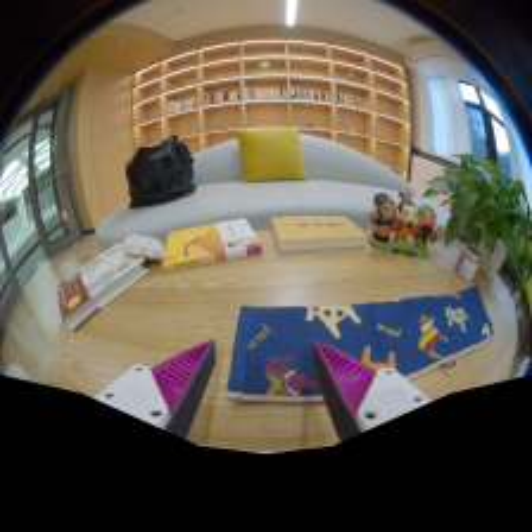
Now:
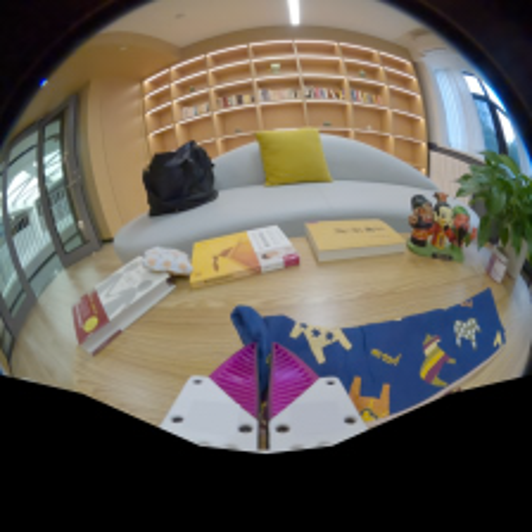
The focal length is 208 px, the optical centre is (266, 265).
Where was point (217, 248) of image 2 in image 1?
[189, 237]
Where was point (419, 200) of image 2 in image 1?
[381, 198]
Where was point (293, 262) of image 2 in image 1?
[255, 251]
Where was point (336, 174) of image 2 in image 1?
[312, 173]
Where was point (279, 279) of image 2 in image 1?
[241, 264]
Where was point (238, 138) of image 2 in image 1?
[221, 135]
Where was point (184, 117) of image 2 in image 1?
[170, 111]
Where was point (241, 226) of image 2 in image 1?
[214, 220]
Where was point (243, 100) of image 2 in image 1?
[229, 98]
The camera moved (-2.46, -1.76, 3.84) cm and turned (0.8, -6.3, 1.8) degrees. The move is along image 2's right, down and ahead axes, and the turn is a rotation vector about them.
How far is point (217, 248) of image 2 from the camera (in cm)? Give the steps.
Same point in image 1: (189, 237)
Lens distortion: small
Without the rotation = (189, 237) rotated by (-0.8, 6.3, -1.8) degrees = (213, 243)
Shift in y = 243 − 248 = -5 px, too small to triangulate
Depth ≈ 43.4 cm
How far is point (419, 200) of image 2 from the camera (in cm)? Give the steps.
Same point in image 1: (381, 198)
Lens distortion: too large to triangulate
Depth ≈ 33.7 cm
